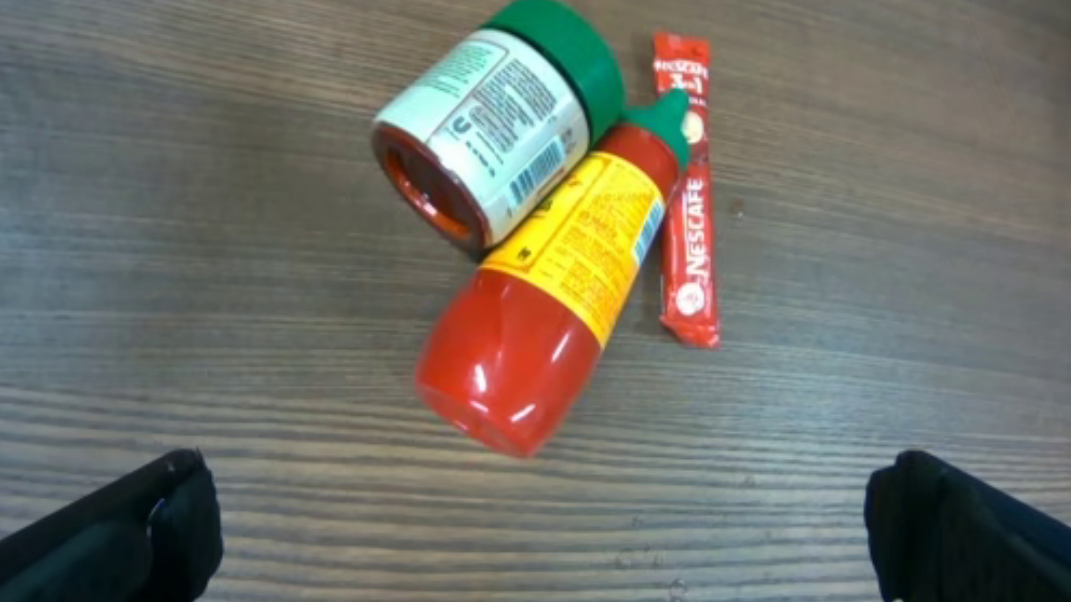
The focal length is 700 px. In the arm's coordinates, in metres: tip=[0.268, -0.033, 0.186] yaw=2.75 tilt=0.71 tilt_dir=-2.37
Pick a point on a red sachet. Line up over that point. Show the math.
Red sachet: at (689, 318)
Spot straight below the gripper: (386, 411)
Gap right in the image ≈ 0.134 m
Gap up in the image ≈ 0.042 m
Image right, in the arm's axes = (cos(yaw), sin(yaw)) = (cos(2.75), sin(2.75)) = (-0.924, 0.382)
Image up, in the arm's axes = (-sin(yaw), cos(yaw)) = (-0.382, -0.924)
Move = gap right × image right + gap up × image up = 0.134 × (-0.924, 0.382) + 0.042 × (-0.382, -0.924) = (-0.140, 0.012) m
Target = tip + move = (0.268, -0.033) + (-0.140, 0.012) = (0.128, -0.021) m
Distance to move = √((-0.140)² + 0.012²) = 0.141 m
Lined up before moving (within 0.02 m)? 0.141 ≥ 0.02, so no
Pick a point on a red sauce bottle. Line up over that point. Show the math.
Red sauce bottle: at (521, 333)
Spot straight below the gripper: (386, 411)
Gap right in the image ≈ 0.038 m
Gap up in the image ≈ 0.030 m
Image right, in the arm's axes = (cos(yaw), sin(yaw)) = (cos(2.75), sin(2.75)) = (-0.924, 0.382)
Image up, in the arm's axes = (-sin(yaw), cos(yaw)) = (-0.382, -0.924)
Move = gap right × image right + gap up × image up = 0.038 × (-0.924, 0.382) + 0.030 × (-0.382, -0.924) = (-0.047, -0.013) m
Target = tip + move = (0.268, -0.033) + (-0.047, -0.013) = (0.221, -0.046) m
Distance to move = √((-0.047)² + (-0.013)²) = 0.049 m
Lined up before moving (within 0.02 m)? 0.049 ≥ 0.02, so no
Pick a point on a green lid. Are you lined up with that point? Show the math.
Green lid: at (536, 16)
Spot straight below the gripper: (386, 411)
Gap right in the image ≈ 0.041 m
Gap up in the image ≈ 0.150 m
Image right, in the arm's axes = (cos(yaw), sin(yaw)) = (cos(2.75), sin(2.75)) = (-0.924, 0.382)
Image up, in the arm's axes = (-sin(yaw), cos(yaw)) = (-0.382, -0.924)
Move = gap right × image right + gap up × image up = 0.041 × (-0.924, 0.382) + 0.150 × (-0.382, -0.924) = (-0.095, -0.123) m
Target = tip + move = (0.268, -0.033) + (-0.095, -0.123) = (0.173, -0.156) m
Distance to move = √((-0.095)² + (-0.123)²) = 0.155 m
Lined up (within 0.02 m)? 0.155 ≥ 0.02, so no
